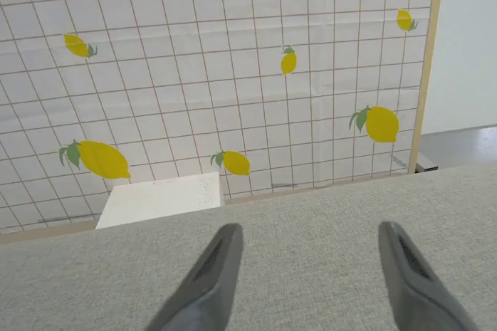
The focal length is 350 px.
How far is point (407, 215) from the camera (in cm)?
24.2
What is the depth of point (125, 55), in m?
0.615
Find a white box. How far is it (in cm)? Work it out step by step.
Position in the image: (159, 201)
Endpoints: (104, 208), (220, 186)
Apparent size = √((220 − 104)² + (208 − 186)²) = 118 px
True size ≈ 22.9 cm
Distance from the camera = focal length × true size / apparent size = 350 × 22.9 / 118 = 67.9 cm
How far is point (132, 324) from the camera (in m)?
0.179
